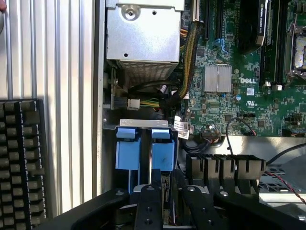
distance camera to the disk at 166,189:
18.2 cm
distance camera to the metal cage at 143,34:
16.0 cm
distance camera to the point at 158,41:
16.1 cm
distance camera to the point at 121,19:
15.8 cm
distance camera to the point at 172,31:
16.1 cm
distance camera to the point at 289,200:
24.4 cm
